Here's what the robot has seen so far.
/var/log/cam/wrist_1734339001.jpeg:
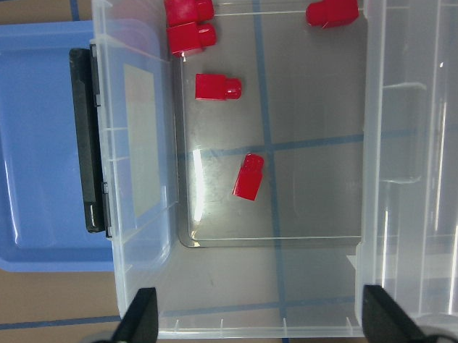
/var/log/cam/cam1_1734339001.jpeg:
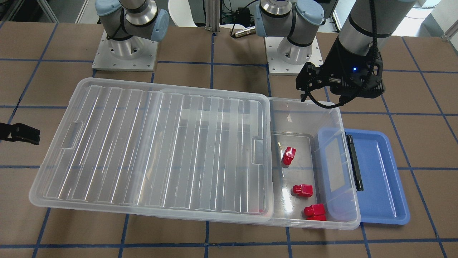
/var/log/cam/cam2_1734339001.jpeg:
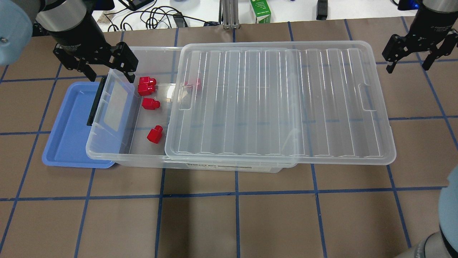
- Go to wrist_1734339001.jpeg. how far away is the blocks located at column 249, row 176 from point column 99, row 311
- Roughly 315mm in a straight line.
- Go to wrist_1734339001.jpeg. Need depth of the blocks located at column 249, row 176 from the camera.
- It's roughly 440mm from the lens.
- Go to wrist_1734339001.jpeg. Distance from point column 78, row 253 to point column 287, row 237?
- ~302mm
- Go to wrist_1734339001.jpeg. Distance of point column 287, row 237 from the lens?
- Depth: 474mm.
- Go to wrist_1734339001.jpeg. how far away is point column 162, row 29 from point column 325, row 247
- It's about 361mm.
